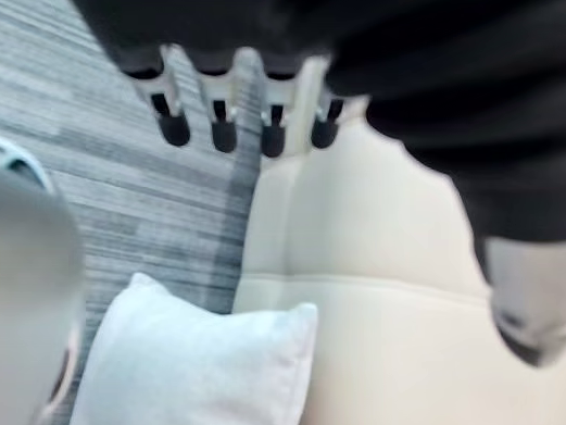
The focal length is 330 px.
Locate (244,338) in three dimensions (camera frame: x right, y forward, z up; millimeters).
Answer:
(-33, 275, -107)

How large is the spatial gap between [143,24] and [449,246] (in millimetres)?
362

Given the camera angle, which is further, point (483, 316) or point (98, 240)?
point (98, 240)

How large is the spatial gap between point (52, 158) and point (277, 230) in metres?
0.37

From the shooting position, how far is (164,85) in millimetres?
110

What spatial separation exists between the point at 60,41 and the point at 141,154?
22.1 cm

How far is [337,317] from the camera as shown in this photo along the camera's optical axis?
1.045 ft

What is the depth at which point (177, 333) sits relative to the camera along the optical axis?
322mm

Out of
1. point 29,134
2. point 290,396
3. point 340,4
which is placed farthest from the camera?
point 29,134

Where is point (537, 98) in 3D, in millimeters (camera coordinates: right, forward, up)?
(44, 59, 20)

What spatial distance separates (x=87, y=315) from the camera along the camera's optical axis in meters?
0.49

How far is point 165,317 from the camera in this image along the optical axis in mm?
375

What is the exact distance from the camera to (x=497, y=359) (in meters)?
0.37

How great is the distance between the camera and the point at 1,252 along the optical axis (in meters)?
0.12

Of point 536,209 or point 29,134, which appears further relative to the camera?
point 29,134

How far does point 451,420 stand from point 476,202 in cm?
32.7

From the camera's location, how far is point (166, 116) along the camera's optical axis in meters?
0.13

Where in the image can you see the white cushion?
(189, 384)
